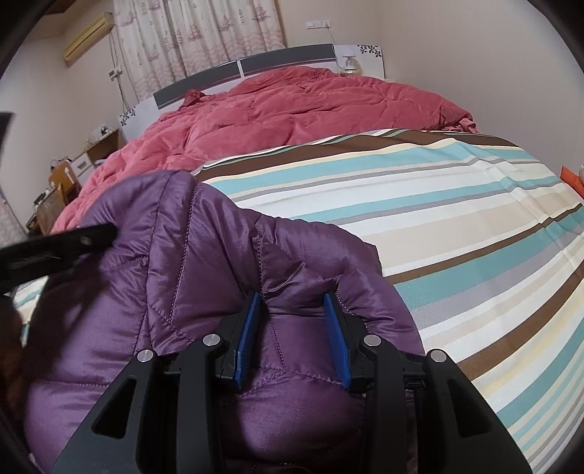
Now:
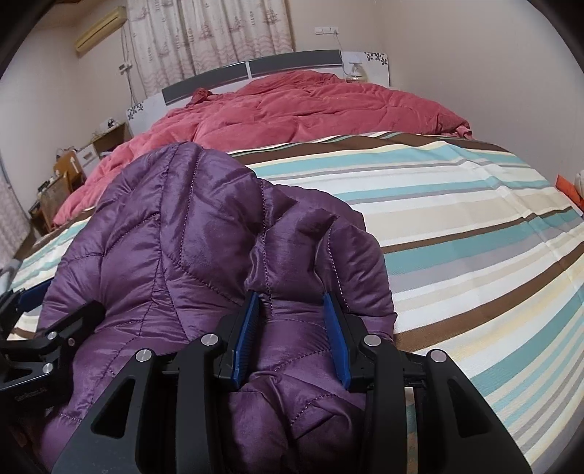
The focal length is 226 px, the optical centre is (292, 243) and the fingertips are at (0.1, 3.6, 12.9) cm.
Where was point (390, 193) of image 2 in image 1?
[403, 204]
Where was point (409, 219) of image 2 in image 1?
[427, 235]
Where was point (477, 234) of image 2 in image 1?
[498, 248]
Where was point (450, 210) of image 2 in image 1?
[468, 220]
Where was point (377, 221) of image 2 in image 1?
[392, 240]
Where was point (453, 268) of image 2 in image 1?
[476, 294]
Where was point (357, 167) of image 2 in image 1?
[365, 172]
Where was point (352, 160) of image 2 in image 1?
[358, 164]
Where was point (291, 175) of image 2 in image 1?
[292, 185]
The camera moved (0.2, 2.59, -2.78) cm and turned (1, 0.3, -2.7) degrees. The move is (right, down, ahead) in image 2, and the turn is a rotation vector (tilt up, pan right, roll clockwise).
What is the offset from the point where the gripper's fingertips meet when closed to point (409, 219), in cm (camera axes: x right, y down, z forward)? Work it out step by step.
Match in image 1: (427, 235)
Lens distortion: too large to triangulate
Estimated depth ≈ 20.2 cm
Right of the camera ≈ 11.6 cm
Down from the camera ≈ -2.4 cm
Offset = (right, down, depth) - fingertips = (11.6, -2.4, 20.2) - (0.1, 3.6, 12.9) = (11.5, -6.0, 7.3) cm
Between the fingers? no
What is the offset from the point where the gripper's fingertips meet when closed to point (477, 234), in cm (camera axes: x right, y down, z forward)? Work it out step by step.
Match in image 1: (498, 248)
Lens distortion: too large to triangulate
Estimated depth ≈ 17.2 cm
Right of the camera ≈ 18.8 cm
Down from the camera ≈ -1.0 cm
Offset = (right, down, depth) - fingertips = (18.8, -1.0, 17.2) - (0.1, 3.6, 12.9) = (18.7, -4.6, 4.3) cm
Between the fingers? no
